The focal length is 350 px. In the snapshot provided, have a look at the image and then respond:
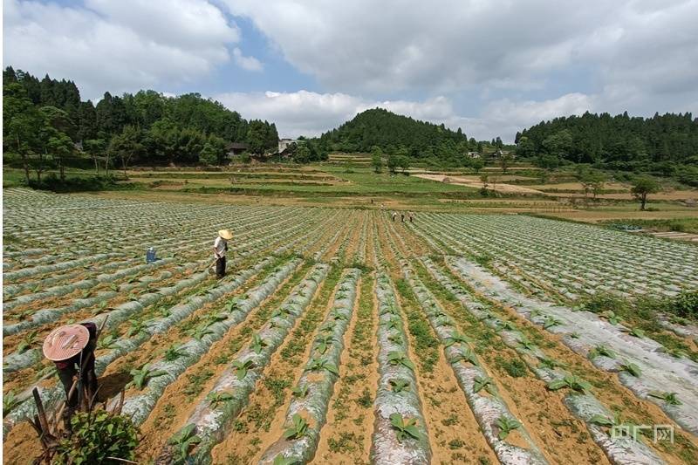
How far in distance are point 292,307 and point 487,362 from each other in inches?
228

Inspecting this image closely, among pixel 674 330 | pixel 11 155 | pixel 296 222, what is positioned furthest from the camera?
pixel 11 155

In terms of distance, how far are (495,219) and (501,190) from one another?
126 feet

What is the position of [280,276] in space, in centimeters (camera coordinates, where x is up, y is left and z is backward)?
(-186, 286, -1473)

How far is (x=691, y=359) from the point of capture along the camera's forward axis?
27.7ft

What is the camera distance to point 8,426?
5.37m

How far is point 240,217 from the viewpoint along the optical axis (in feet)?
114

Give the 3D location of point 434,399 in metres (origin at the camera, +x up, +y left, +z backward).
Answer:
(-3.22, -1.66, -6.80)

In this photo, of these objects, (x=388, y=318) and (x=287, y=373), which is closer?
(x=287, y=373)

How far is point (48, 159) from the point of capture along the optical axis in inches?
2351

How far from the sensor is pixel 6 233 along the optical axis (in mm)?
17125

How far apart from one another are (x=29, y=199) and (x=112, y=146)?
49.3 m

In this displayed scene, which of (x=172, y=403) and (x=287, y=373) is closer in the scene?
(x=172, y=403)

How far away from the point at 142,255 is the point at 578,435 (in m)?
16.7

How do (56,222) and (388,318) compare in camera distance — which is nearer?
(388,318)

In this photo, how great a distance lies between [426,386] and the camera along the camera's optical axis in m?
7.21

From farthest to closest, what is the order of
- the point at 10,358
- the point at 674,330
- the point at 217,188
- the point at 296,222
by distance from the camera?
1. the point at 217,188
2. the point at 296,222
3. the point at 674,330
4. the point at 10,358

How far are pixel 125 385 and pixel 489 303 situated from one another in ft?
36.2

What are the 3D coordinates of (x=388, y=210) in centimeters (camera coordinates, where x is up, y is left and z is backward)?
(330, -601, -5331)

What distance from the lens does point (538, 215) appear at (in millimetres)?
52031

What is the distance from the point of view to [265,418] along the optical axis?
607 cm

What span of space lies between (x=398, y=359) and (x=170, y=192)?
6299 centimetres

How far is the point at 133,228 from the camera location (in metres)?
22.8
